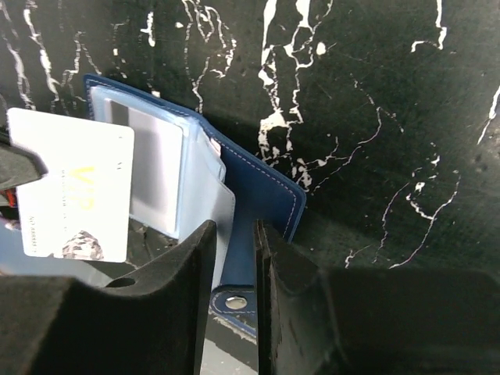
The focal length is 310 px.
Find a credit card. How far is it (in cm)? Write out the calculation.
Location: (74, 188)
Edge pixels: (29, 183), (130, 189)
Size in pixels = √((130 − 29)² + (189 − 183)²) = 101 px
Actual size ≈ 4.8 cm
Distance = focal length × actual size ÷ size in pixels = 310 × 4.8 ÷ 101 = 14.7 cm
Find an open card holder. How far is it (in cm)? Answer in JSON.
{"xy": [266, 196], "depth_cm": 16.1}
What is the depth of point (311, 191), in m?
0.162
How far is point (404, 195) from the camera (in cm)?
14.0
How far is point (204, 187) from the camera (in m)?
0.165
